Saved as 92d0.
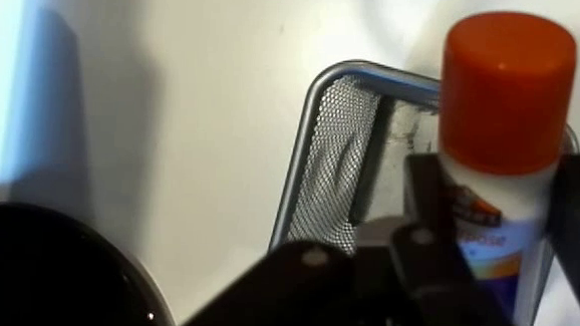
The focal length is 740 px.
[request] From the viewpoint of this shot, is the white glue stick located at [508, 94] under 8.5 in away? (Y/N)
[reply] Y
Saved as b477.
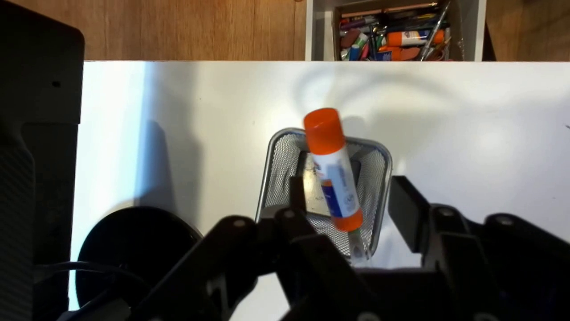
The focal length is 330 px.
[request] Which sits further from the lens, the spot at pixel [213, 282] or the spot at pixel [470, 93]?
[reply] The spot at pixel [470, 93]
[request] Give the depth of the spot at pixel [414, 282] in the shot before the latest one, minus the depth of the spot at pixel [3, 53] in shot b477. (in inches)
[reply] -4.6 in
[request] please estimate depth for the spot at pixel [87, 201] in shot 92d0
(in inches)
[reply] 16.6 in
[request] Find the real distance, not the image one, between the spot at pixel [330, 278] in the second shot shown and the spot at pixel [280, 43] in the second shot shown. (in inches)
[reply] 45.2 in
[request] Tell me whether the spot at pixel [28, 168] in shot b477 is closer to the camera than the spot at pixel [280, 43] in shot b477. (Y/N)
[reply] Y
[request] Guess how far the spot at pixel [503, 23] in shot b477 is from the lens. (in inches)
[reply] 38.1 in
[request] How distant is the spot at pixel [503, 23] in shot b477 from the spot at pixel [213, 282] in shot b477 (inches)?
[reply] 46.7 in
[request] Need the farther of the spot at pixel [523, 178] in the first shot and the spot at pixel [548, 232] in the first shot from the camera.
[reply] The spot at pixel [548, 232] in the first shot
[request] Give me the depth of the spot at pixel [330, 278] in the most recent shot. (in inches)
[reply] 3.3 in
